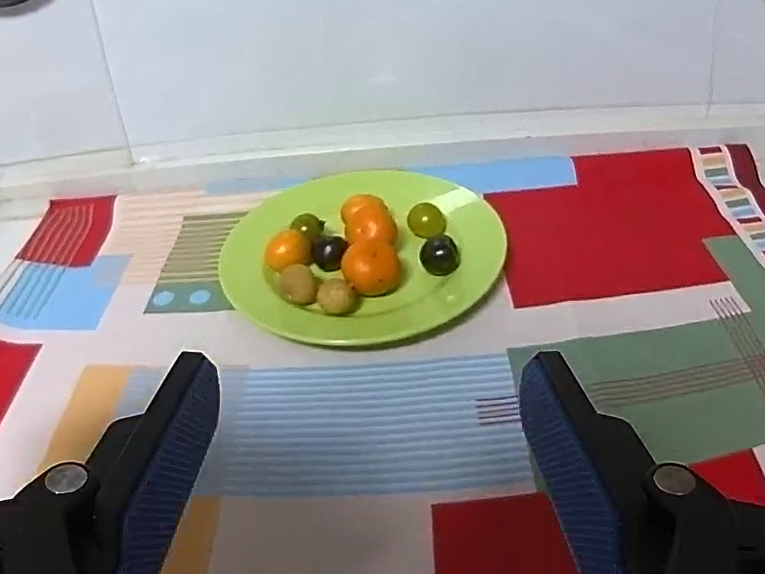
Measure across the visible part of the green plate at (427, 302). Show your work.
Actual size ≈ 21.6 cm
Edges: (220, 258), (505, 258)
Size in the image = 505 - 220 = 285 px
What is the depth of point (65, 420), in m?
0.34
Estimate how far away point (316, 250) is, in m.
0.44
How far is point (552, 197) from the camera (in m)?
0.50
